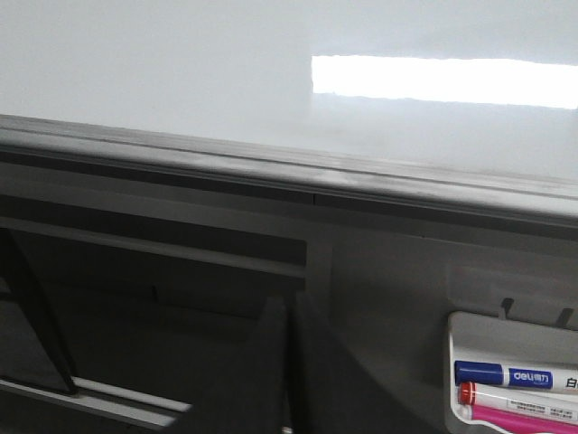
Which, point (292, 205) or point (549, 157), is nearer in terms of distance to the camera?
point (549, 157)

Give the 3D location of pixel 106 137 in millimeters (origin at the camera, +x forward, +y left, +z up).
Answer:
(263, 110, 41)

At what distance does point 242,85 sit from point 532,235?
0.178 meters

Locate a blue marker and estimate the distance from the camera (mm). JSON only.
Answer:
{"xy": [501, 374], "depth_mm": 316}

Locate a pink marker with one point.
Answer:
(533, 423)

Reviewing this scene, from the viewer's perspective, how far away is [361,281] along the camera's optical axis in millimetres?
338

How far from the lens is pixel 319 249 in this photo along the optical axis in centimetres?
31.1

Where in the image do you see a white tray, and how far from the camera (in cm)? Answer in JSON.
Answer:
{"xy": [469, 326], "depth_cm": 34.1}

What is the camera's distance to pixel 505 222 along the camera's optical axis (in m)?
0.226

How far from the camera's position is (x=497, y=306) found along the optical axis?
12.76 inches

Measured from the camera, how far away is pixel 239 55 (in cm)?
26.3

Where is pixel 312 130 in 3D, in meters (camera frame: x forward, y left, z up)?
(0.247, -0.011, 0.043)

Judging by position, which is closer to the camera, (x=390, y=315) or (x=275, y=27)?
(x=275, y=27)

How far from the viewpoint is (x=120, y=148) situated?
10.17 inches

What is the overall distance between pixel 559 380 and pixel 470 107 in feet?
0.698

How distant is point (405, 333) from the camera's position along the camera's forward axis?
1.231 feet

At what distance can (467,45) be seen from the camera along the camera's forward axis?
9.50 inches

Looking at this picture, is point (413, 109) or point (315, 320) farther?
point (413, 109)

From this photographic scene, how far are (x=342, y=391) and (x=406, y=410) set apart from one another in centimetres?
1.0

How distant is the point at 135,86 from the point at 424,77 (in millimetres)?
170
